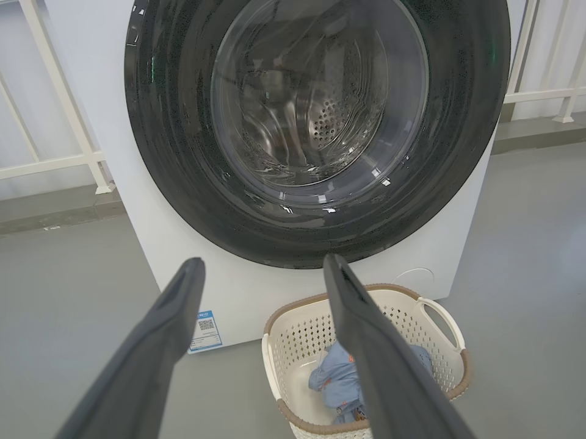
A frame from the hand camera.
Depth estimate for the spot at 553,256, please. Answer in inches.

approx. 32.0 in

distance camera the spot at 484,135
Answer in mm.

approx. 429 mm

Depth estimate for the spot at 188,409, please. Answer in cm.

approx. 53.1 cm

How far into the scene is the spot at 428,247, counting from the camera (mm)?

approx. 593 mm

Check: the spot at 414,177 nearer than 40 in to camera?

yes

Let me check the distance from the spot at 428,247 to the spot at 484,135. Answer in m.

approx. 0.236 m

